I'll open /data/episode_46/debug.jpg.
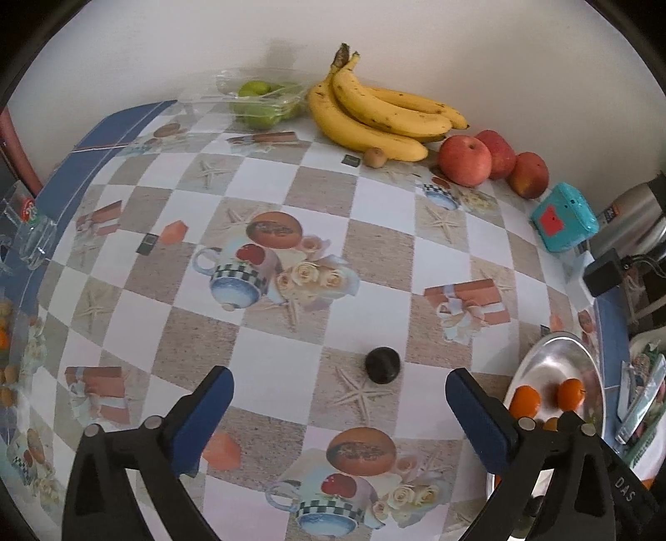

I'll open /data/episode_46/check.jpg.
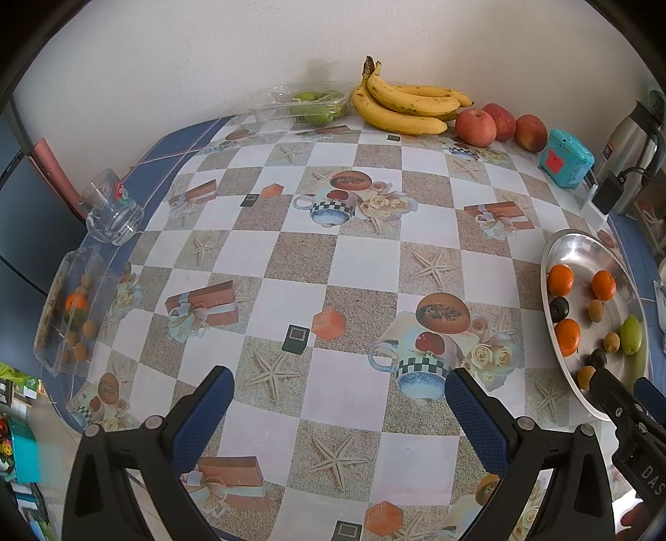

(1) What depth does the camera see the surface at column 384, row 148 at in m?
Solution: I'd say 0.332 meters.
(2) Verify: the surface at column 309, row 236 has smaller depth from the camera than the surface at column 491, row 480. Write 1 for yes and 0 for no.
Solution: 0
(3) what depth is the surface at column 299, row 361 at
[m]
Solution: 0.210 meters, roughly.
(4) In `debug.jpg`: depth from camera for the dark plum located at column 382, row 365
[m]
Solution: About 0.172 meters.
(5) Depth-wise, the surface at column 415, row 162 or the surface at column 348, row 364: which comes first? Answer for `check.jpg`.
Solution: The surface at column 348, row 364 is nearer.
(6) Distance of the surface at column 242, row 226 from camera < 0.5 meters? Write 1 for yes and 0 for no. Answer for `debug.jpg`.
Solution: 1
